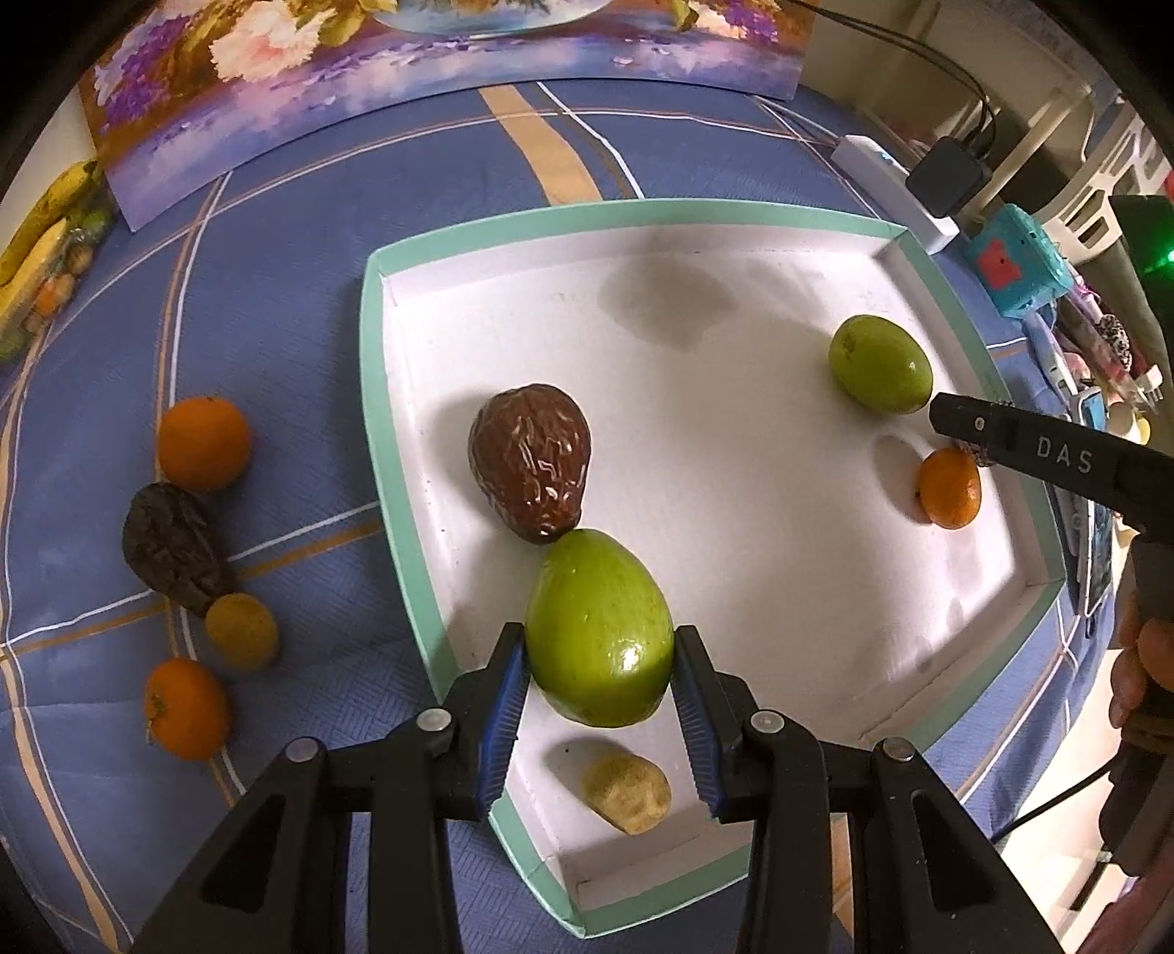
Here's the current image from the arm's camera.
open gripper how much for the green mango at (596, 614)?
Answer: About 34 millimeters.
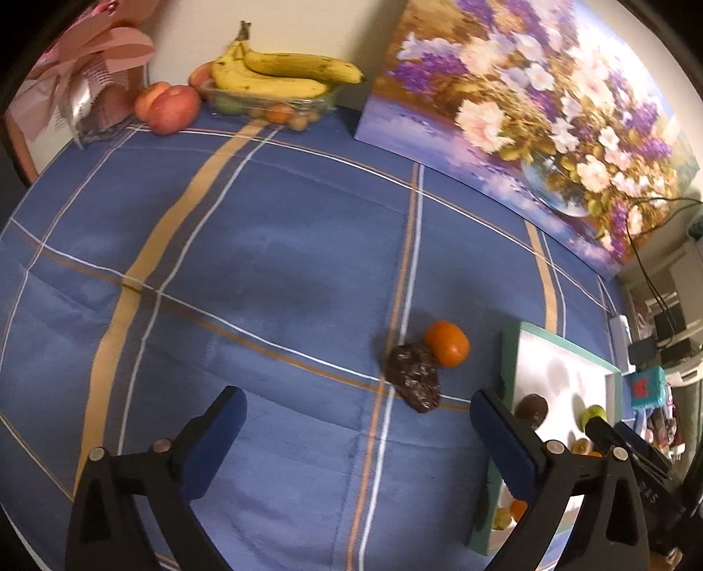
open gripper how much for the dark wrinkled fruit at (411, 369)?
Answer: About 37 millimeters.
